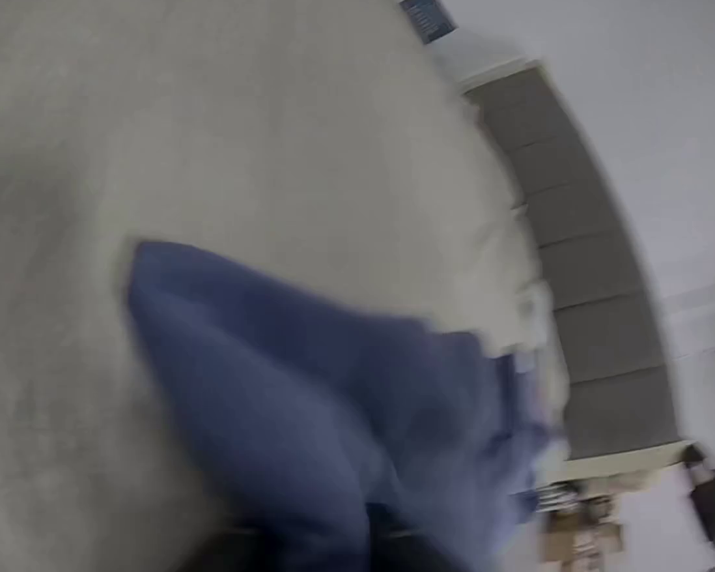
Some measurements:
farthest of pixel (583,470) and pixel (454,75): Pixel (454,75).
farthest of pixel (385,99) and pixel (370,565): Pixel (385,99).
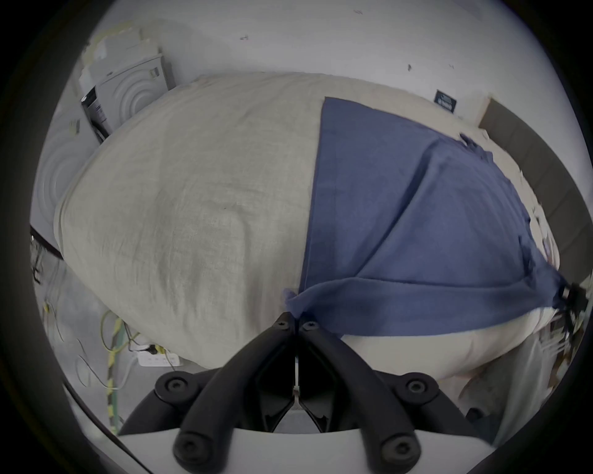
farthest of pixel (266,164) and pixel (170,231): Pixel (266,164).
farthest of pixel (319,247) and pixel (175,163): Pixel (175,163).
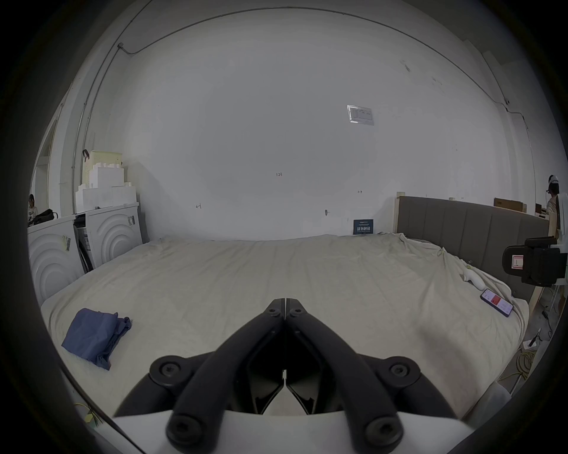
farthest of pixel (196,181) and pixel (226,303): Pixel (196,181).
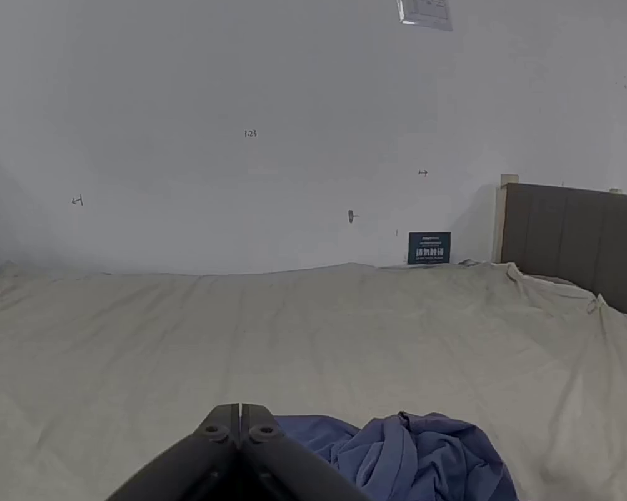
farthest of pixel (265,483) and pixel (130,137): Pixel (130,137).
